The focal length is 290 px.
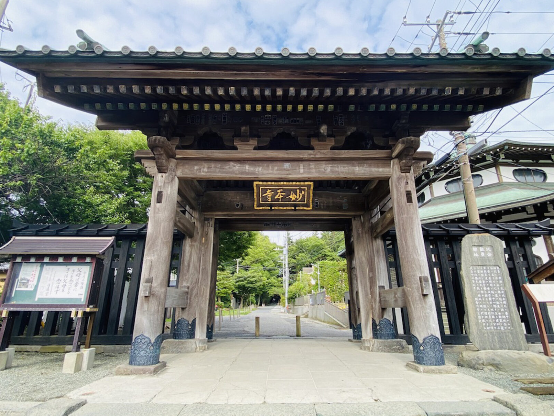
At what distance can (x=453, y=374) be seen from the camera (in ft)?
13.8

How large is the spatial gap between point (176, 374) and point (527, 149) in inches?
696

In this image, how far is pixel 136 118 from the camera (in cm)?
544

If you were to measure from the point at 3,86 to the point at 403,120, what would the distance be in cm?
1507

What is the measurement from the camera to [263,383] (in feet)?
12.5

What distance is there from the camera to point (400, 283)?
7693 millimetres

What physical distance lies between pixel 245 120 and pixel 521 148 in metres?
15.2

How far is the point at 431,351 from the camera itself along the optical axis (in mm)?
4478

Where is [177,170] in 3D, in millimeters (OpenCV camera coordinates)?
(-1853, -693, 5378)

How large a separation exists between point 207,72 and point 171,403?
4438mm

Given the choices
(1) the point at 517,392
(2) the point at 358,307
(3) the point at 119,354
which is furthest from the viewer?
(2) the point at 358,307

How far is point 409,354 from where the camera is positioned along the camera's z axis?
6.06 m

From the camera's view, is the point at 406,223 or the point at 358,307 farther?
the point at 358,307

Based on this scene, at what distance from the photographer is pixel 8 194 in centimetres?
885

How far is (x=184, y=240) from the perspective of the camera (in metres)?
7.41

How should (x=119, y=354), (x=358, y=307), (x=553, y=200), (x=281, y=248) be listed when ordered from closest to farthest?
1. (x=119, y=354)
2. (x=358, y=307)
3. (x=553, y=200)
4. (x=281, y=248)

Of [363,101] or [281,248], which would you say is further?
[281,248]

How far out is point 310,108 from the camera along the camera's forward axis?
199 inches

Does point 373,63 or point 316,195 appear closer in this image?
point 373,63

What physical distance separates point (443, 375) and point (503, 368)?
1.40 meters

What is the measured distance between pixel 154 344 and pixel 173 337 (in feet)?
8.63

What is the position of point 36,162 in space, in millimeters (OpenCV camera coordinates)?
(-7309, -1386, 8761)

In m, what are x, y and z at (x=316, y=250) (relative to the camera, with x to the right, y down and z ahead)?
(6.57, 6.92, 47.11)
